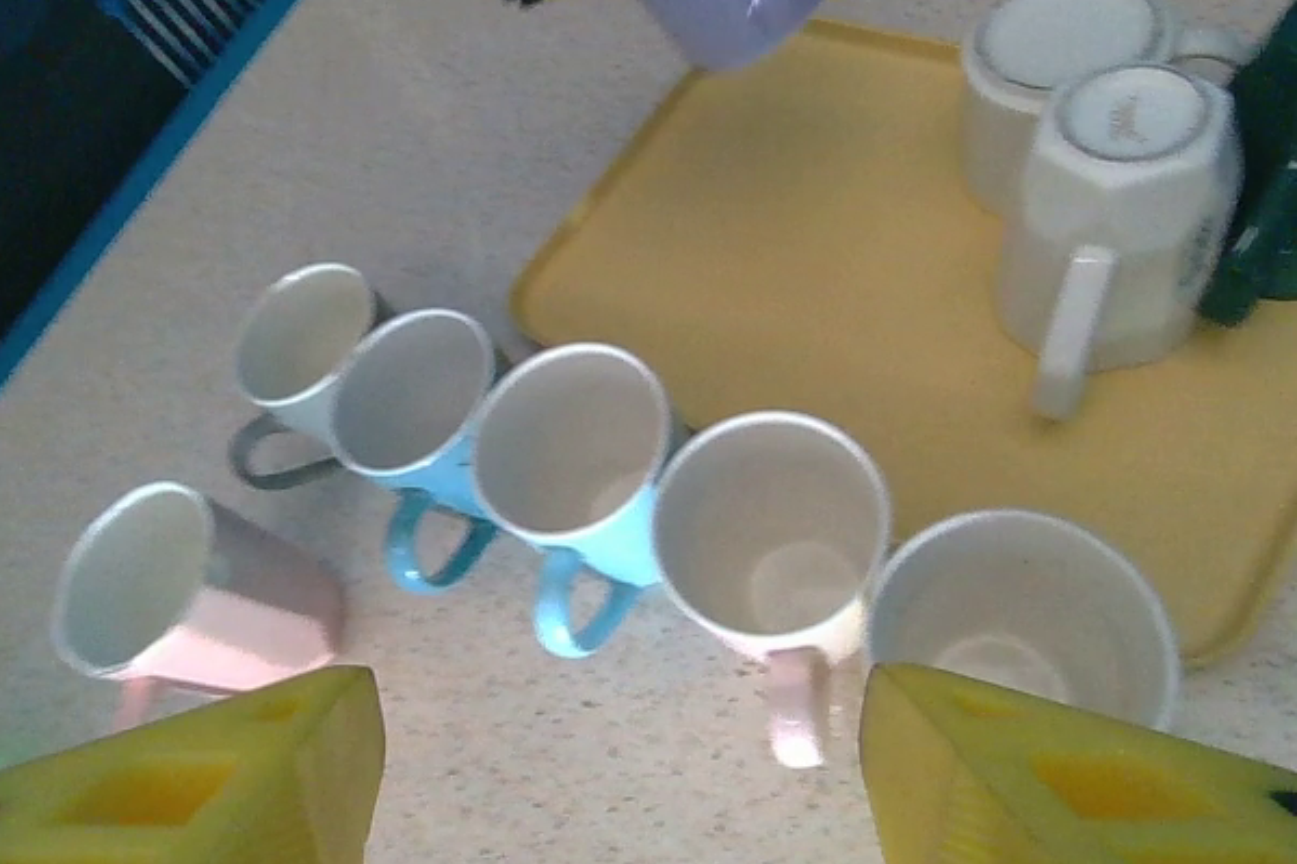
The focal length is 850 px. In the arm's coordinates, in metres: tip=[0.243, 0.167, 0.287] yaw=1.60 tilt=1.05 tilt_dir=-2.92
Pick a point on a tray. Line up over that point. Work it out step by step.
Tray: pixel (821, 254)
Where the gripper would land: (861, 852)
Error right in the image: about 0.024 m, after correcting for the viewing angle (in raw pixels, the point is left of the landing spot)
Error up in the image: about 0.277 m
Image right, in the arm's axes = (cos(yaw), sin(yaw)) = (cos(1.60), sin(1.60)) = (-0.029, 1.000)
Image up, in the arm's axes = (-sin(yaw), cos(yaw)) = (-1.000, -0.029)
Move = error right * image right + error up * image up = 0.024 * (-0.029, 1.000) + 0.277 * (-1.000, -0.029) = (-0.278, 0.016) m
New position = tip + move = (0.243, 0.167) + (-0.278, 0.016) = (-0.035, 0.183) m
Distance to move = sqrt((-0.278)^2 + 0.016^2) = 0.278 m
Lined up already (within 0.02 m)? 0.278 >= 0.02, so no
